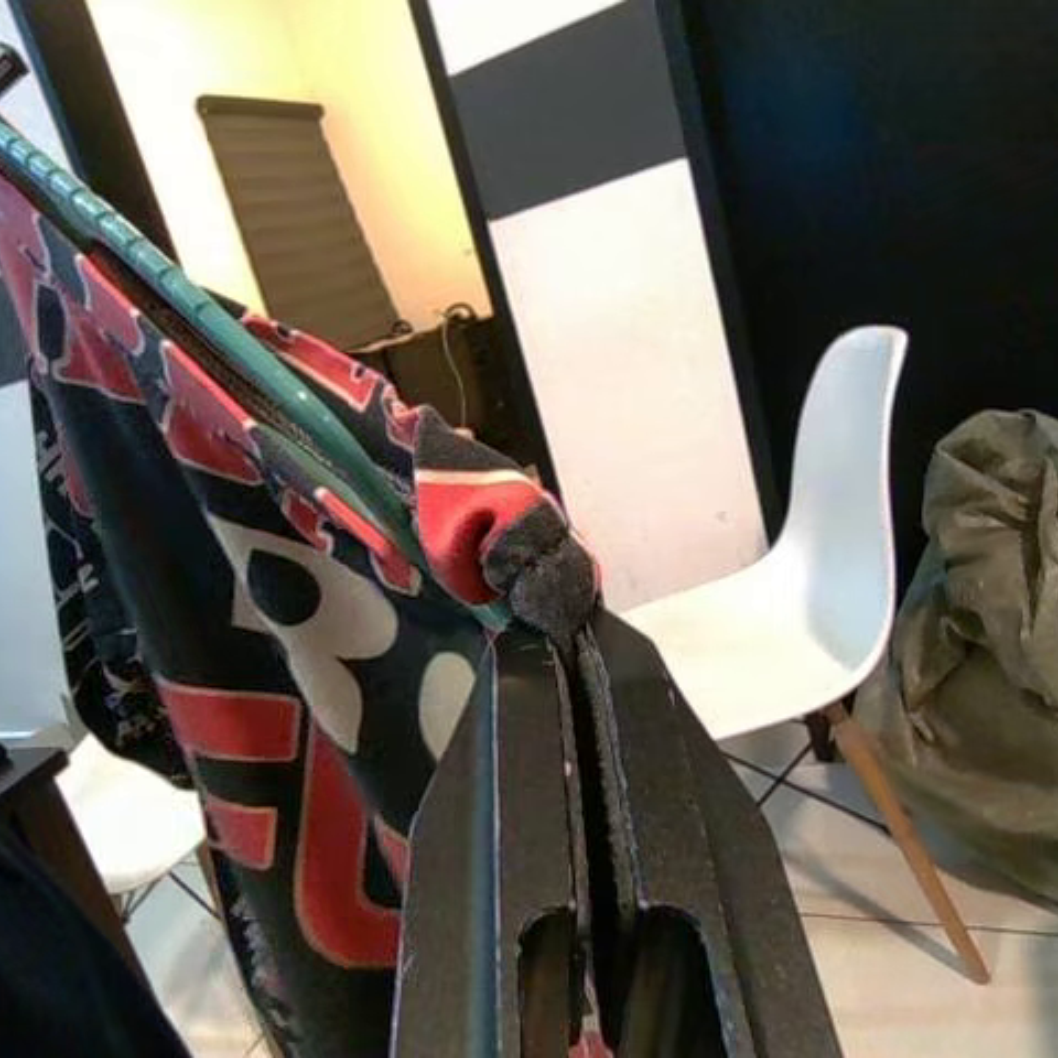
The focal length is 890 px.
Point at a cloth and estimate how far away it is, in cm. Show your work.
Position in the image: (1026, 706)
Edge pixels: (1026, 413), (1026, 887)
Span in the image = 887 - 413 = 474 px
Physical span: about 56.7 cm
Depth = focal length * physical span / span in the image = 890 * 56.7 / 474 = 106.5 cm
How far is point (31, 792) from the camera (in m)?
0.71
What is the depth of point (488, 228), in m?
1.35
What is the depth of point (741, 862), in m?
0.07
